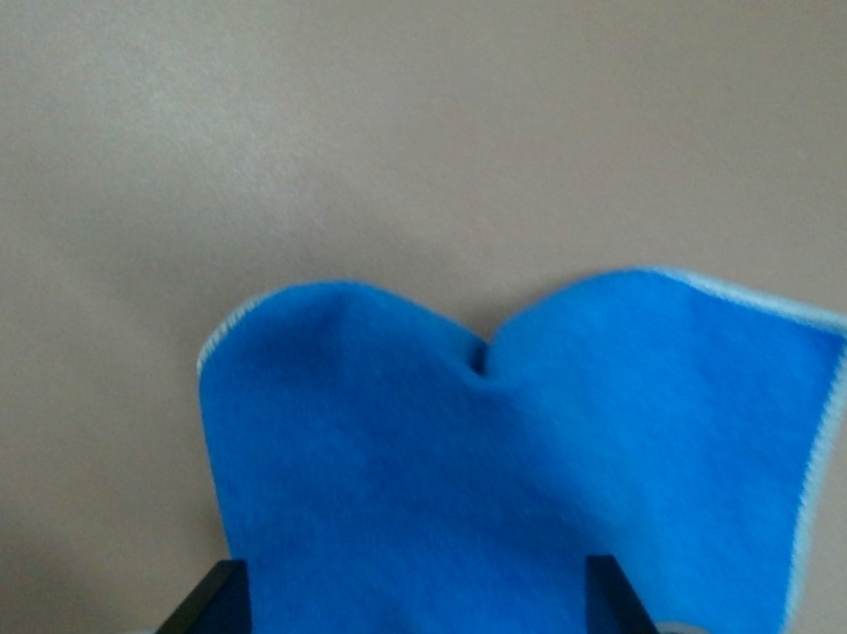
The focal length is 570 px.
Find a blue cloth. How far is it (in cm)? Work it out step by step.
Position in the image: (422, 479)
Edges: (221, 505), (819, 479)
Size in the image = √((819 - 221)² + (505 - 479)²) = 599 px
Real size ≈ 21.2 cm
Distance = focal length × real size / size in the image = 570 × 21.2 / 599 = 20.2 cm
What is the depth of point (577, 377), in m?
0.177
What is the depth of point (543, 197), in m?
0.215
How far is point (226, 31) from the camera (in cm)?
23.0
